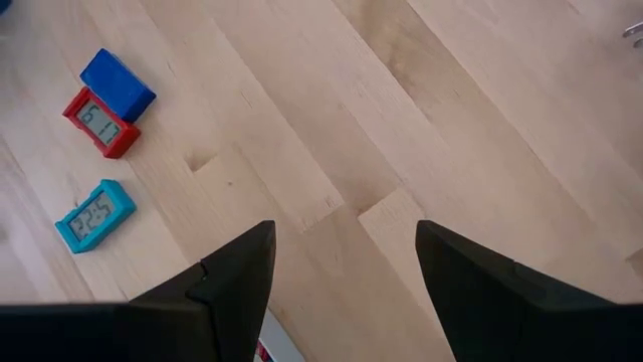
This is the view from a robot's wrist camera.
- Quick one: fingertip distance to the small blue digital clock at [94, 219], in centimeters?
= 27
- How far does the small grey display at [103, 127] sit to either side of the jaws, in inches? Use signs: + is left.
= 8
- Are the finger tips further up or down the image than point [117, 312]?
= up
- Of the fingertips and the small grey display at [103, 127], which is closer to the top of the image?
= the small grey display at [103, 127]
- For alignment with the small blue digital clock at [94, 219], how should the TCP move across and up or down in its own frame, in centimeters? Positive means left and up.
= 21, -8
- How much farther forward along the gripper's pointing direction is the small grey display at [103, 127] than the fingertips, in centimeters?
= 19
